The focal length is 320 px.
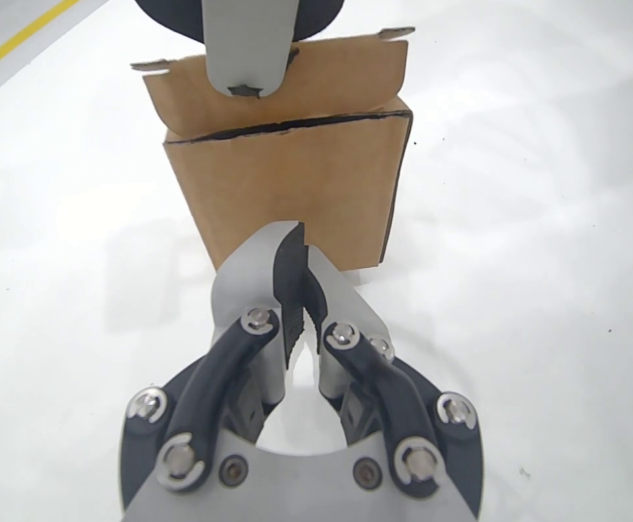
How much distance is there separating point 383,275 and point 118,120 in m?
0.23

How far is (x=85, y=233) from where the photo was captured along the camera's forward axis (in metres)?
0.19

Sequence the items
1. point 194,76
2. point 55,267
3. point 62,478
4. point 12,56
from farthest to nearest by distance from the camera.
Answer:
point 12,56
point 55,267
point 62,478
point 194,76

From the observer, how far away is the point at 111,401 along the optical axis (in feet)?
0.51

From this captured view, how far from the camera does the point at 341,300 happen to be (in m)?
0.10

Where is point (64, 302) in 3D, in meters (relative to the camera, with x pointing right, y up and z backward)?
(-0.149, -0.025, -0.174)

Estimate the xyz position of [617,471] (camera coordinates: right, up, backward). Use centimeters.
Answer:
(14.6, -10.2, -14.6)

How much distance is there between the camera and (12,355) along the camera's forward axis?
0.16 metres

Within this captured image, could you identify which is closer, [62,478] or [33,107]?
[62,478]

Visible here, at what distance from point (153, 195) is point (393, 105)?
6.56 inches

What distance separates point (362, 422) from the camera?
7.6cm

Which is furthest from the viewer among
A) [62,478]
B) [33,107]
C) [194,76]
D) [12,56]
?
[12,56]

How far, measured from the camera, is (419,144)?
0.729ft

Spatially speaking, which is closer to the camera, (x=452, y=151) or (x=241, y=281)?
(x=241, y=281)

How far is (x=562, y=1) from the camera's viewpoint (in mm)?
299

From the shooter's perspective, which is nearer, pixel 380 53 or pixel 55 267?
pixel 380 53

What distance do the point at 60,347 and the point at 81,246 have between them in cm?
6.2

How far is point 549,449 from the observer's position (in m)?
0.15

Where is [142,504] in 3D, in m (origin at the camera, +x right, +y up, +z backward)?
(-0.031, -0.044, -0.054)

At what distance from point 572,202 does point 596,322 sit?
0.260 feet

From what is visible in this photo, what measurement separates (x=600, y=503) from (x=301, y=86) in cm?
22.3

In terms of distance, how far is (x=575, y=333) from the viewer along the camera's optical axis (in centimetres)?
17.3
